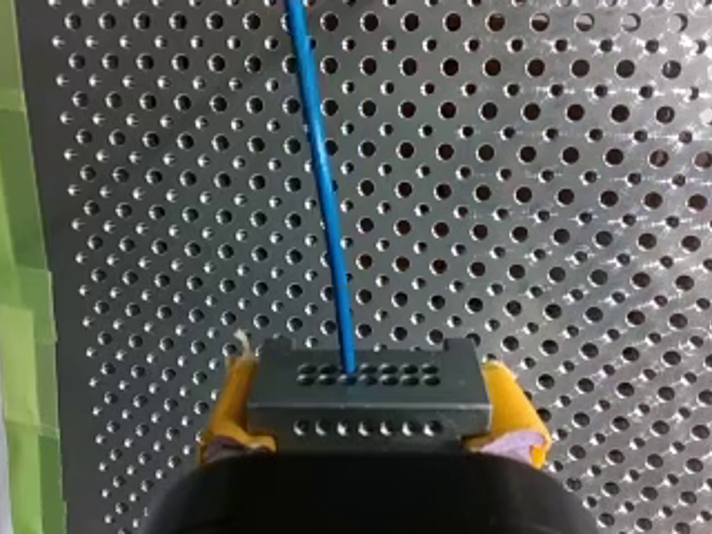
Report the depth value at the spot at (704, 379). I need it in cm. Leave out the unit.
34.3
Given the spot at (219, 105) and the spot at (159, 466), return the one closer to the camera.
spot at (219, 105)
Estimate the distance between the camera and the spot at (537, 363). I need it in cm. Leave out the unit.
35.8
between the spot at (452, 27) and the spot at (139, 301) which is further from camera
spot at (139, 301)
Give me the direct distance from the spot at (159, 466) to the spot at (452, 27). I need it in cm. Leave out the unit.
31.4
